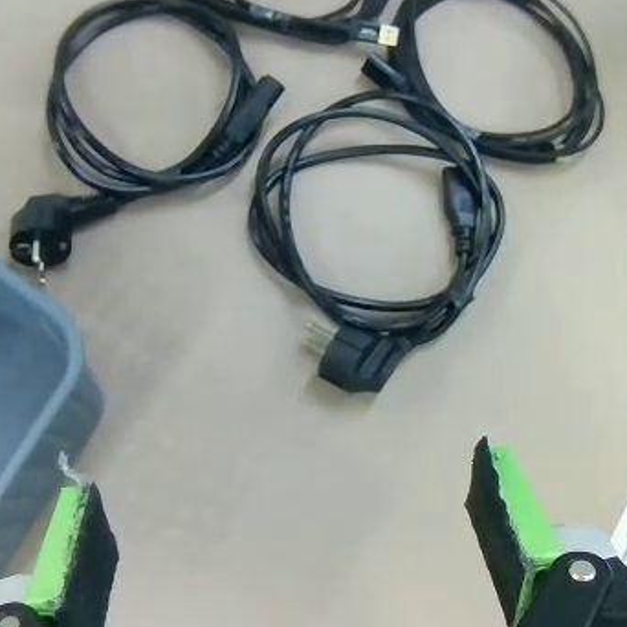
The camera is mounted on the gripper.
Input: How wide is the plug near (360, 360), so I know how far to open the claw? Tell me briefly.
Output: 1.4 inches wide.
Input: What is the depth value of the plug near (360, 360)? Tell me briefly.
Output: Estimated at 14.2 inches.
